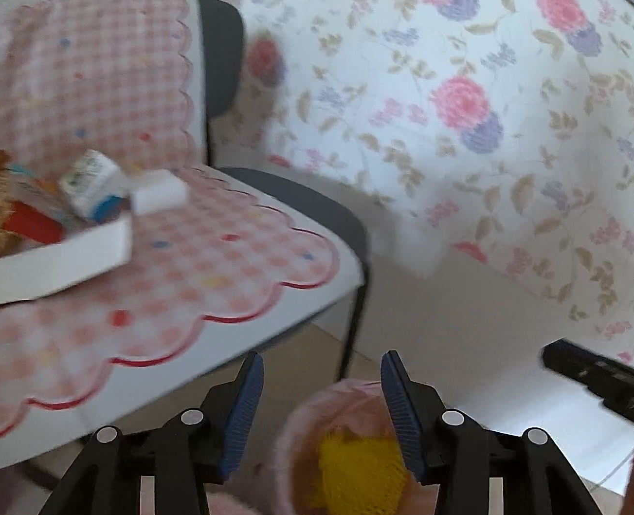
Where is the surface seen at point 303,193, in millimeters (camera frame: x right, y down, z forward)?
(-19, -92, 429)

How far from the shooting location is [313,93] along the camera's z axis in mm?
612

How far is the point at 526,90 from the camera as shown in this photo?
377mm

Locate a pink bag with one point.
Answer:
[298, 445]

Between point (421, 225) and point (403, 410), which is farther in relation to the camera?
point (421, 225)

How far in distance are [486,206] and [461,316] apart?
0.829ft

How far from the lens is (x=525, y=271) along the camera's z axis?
492mm

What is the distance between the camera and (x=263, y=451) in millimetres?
519

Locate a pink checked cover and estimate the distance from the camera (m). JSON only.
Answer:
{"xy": [123, 304], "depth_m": 0.188}

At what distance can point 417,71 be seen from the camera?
47.8cm

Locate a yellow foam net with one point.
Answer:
[359, 484]

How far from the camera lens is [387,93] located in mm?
528

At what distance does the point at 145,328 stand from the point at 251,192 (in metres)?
0.268

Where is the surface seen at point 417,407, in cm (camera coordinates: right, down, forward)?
(2.9, 4.3, 7.6)

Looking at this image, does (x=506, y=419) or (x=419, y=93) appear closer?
(x=419, y=93)

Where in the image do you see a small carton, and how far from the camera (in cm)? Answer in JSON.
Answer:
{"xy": [89, 187], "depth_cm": 25.6}

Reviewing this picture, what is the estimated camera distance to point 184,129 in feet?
1.479

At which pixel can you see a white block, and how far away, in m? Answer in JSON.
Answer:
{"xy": [157, 192], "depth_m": 0.318}

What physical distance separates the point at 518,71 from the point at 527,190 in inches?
8.96

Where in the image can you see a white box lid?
(50, 265)

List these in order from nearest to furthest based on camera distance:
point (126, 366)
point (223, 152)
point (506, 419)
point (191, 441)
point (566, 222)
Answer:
point (191, 441) < point (126, 366) < point (566, 222) < point (506, 419) < point (223, 152)

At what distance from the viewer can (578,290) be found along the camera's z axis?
43.0 centimetres

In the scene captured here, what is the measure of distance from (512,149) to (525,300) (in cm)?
30.2
